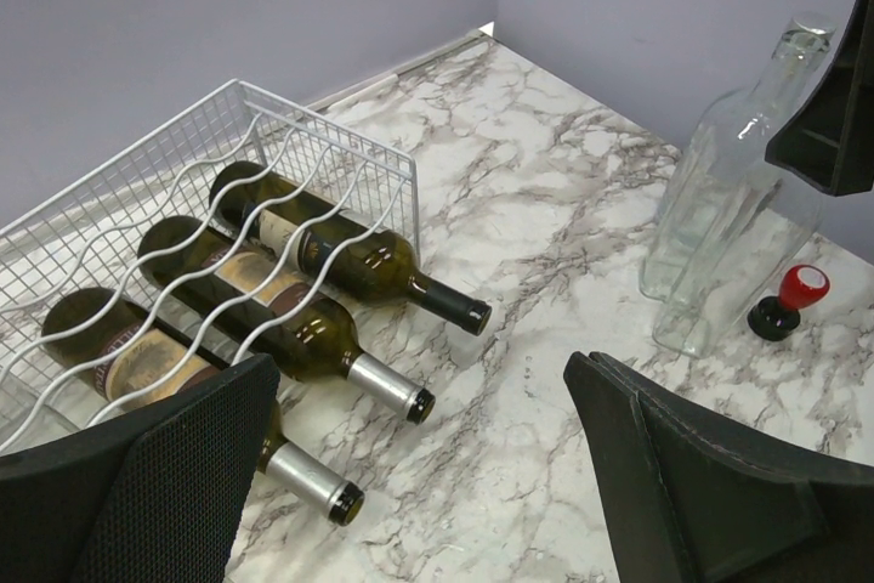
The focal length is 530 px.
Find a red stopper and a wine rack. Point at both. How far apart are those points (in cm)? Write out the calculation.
Red stopper: pixel (805, 282), depth ≈ 45.6 cm
Wine rack: pixel (91, 225), depth ≈ 57.1 cm
Offset across the image ≈ 70.8 cm
Depth offset = 57.1 - 45.6 = 11.5 cm
Straight-line distance = √(offset across the image² + depth offset²) = √(70.8² + 11.5²) = 71.7 cm
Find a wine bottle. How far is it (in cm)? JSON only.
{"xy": [155, 352], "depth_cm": 38.7}
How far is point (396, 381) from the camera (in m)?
0.412
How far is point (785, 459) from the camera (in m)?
0.075
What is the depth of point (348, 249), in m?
0.462
